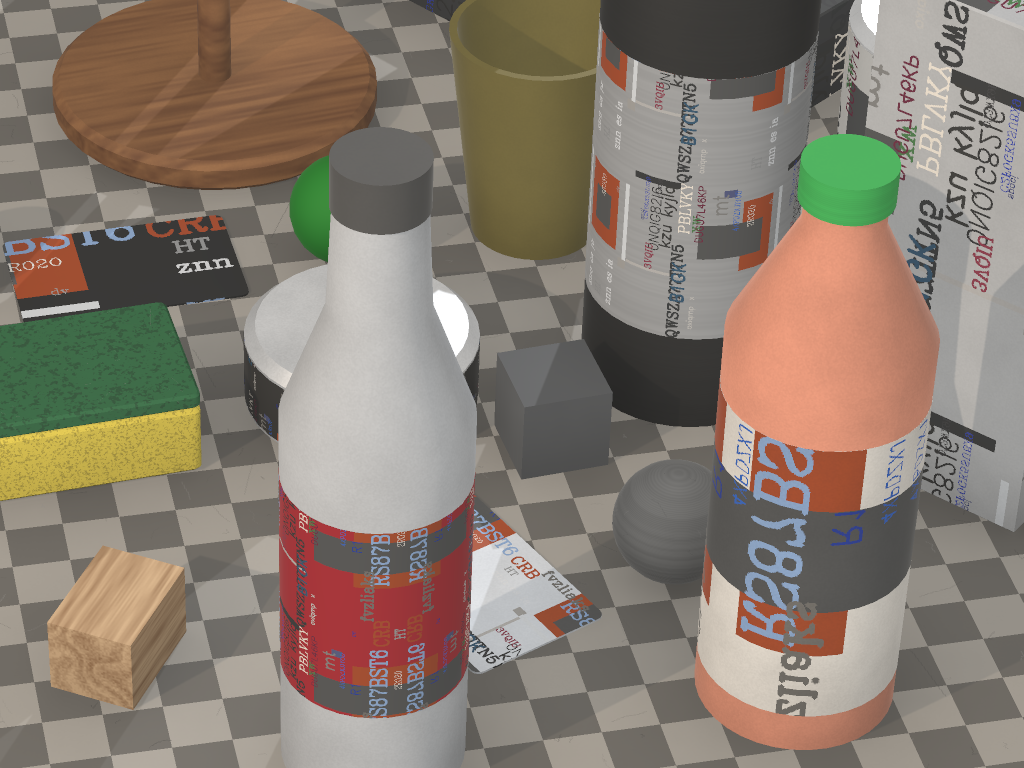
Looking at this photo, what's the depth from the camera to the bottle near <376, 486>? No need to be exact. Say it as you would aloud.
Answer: one hundred seven centimetres
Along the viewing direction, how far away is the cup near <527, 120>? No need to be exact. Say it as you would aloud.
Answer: one hundred thirty-four centimetres
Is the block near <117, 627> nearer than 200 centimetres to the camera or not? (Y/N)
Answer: Y
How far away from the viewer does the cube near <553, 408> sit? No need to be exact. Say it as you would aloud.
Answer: one hundred twenty-seven centimetres
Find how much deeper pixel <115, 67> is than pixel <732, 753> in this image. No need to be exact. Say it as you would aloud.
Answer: twenty-nine centimetres
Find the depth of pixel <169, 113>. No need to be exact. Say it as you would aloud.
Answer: one hundred forty-four centimetres
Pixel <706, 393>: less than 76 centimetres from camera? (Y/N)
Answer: N
